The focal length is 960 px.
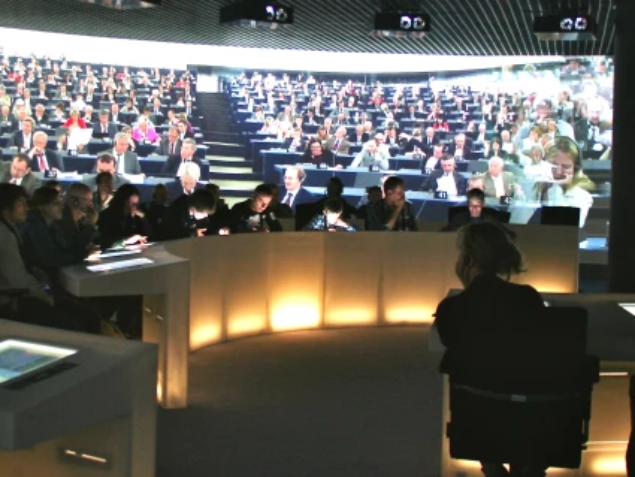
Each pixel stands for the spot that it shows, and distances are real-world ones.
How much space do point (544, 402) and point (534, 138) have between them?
12009 mm

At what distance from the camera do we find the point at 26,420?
255cm

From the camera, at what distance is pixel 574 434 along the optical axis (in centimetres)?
363

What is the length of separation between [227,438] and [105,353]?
2354mm

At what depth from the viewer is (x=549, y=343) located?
350 centimetres

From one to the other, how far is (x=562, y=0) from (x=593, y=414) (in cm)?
725

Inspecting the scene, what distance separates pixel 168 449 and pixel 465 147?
11041mm

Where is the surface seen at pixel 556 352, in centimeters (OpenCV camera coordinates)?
(86, 41, 351)

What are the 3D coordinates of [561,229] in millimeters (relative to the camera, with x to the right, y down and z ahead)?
(2484, -97, 9884)

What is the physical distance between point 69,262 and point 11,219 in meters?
0.44

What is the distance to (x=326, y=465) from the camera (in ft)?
15.9

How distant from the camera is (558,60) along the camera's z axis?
15.2m

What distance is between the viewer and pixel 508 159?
15077 millimetres

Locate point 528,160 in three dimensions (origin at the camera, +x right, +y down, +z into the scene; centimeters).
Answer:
(328, -122, 1499)

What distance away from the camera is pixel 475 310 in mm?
3580

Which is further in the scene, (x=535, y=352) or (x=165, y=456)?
(x=165, y=456)

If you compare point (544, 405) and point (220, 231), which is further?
point (220, 231)

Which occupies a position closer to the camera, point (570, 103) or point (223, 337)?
point (223, 337)

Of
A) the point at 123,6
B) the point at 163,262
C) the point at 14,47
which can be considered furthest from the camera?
the point at 14,47

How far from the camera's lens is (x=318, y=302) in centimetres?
868

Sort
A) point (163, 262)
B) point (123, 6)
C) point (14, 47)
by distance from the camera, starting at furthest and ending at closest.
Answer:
point (14, 47) > point (123, 6) > point (163, 262)

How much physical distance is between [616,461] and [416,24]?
6760 mm

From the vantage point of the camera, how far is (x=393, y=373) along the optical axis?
7.04 metres
